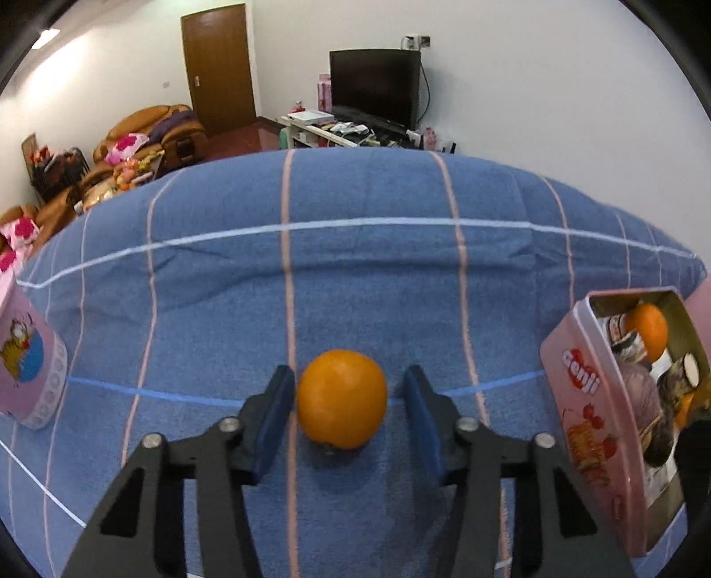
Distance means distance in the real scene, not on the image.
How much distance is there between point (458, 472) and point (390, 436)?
5.1 cm

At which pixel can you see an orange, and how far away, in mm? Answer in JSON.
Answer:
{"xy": [341, 399], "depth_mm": 94}

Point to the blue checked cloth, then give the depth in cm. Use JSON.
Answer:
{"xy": [356, 276], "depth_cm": 13.8}

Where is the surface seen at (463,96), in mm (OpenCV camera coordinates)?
(544, -973, 910)

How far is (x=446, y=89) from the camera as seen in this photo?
96.0cm

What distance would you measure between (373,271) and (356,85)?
1715 mm

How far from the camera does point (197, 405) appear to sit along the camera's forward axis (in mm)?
113

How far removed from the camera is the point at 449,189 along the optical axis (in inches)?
5.42

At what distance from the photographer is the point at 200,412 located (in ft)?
0.366

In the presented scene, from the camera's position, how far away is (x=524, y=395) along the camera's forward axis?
11.8cm

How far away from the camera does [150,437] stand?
0.060 meters

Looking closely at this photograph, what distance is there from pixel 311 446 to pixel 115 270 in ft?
0.567

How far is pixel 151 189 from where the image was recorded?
0.142m

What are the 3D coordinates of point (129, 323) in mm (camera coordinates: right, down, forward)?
(-144, 13, 137)

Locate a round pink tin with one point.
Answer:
(27, 369)

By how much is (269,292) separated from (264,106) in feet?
13.682

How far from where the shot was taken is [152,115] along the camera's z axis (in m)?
2.047

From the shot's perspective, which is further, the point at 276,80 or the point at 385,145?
the point at 276,80

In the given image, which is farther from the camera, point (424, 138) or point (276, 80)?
point (276, 80)
